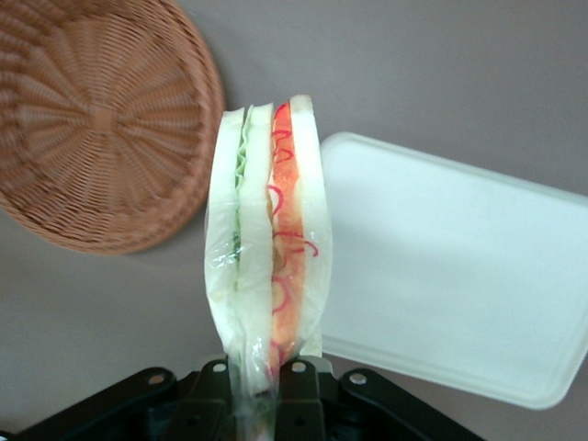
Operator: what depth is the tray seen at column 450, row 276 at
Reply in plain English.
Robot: Somewhere near 0.427 m.
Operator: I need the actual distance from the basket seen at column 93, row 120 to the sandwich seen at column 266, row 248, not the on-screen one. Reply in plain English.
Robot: Just about 0.370 m.
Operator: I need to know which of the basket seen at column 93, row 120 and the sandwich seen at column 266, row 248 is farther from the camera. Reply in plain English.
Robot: It would be the basket.
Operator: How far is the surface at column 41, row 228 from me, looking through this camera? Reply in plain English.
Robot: I'd say 0.393 m.
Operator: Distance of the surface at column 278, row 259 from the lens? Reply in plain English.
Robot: 0.132 m or so.
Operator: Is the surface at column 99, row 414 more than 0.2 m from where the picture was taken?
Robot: No
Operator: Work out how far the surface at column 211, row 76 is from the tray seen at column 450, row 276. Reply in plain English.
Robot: About 0.346 m.
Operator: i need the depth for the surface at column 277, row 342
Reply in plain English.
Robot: Roughly 0.122 m from the viewpoint.
